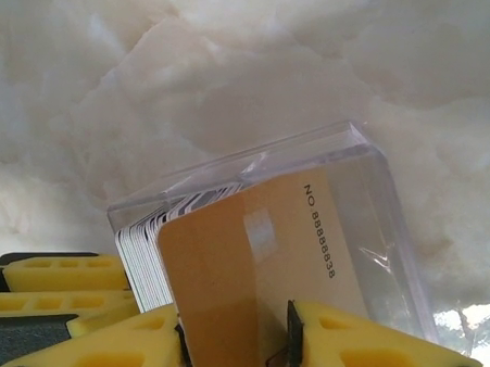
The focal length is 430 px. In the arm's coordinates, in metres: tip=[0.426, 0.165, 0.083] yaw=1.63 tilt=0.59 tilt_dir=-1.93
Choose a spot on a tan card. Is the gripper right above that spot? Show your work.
Tan card: at (264, 248)
Spot straight below the gripper: (244, 322)
Error right in the image ≈ 0.003 m
Error up in the image ≈ 0.016 m
Image right, in the arm's axes = (cos(yaw), sin(yaw)) = (cos(1.63), sin(1.63)) = (-0.059, 0.998)
Image up, in the arm's axes = (-sin(yaw), cos(yaw)) = (-0.998, -0.059)
Move = error right × image right + error up × image up = 0.003 × (-0.059, 0.998) + 0.016 × (-0.998, -0.059) = (-0.016, 0.002) m
Goal = tip + move = (0.426, 0.165) + (-0.016, 0.002) = (0.410, 0.167) m
Distance to move = √((-0.016)² + 0.002²) = 0.016 m
Lined up (within 0.02 m)? 0.016 < 0.02, so yes
